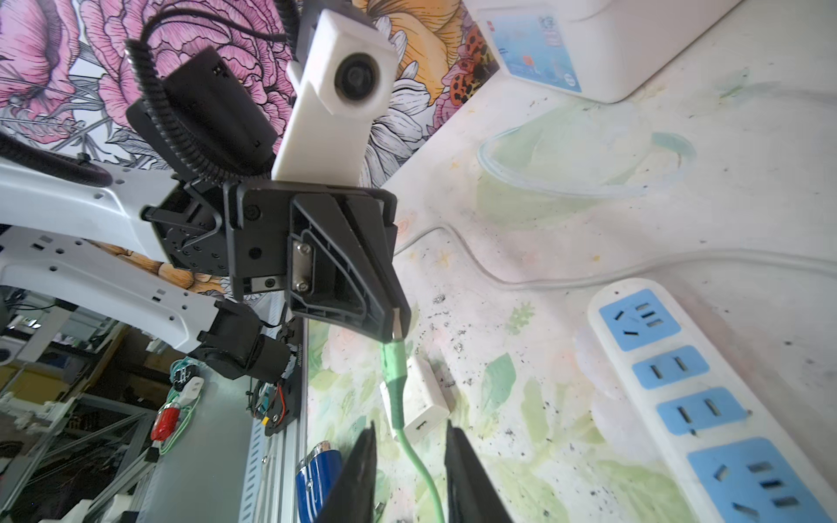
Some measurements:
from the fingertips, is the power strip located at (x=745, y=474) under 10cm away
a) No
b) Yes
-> a
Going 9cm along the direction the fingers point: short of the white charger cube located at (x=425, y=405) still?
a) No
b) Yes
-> b
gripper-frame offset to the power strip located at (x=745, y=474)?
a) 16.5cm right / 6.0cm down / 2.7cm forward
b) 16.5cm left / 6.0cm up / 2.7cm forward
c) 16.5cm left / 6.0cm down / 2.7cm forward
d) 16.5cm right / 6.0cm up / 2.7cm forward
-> a
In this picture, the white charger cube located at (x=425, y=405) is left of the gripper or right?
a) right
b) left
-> a
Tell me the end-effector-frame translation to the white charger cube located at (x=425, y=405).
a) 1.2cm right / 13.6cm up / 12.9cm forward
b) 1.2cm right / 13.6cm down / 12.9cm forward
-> b
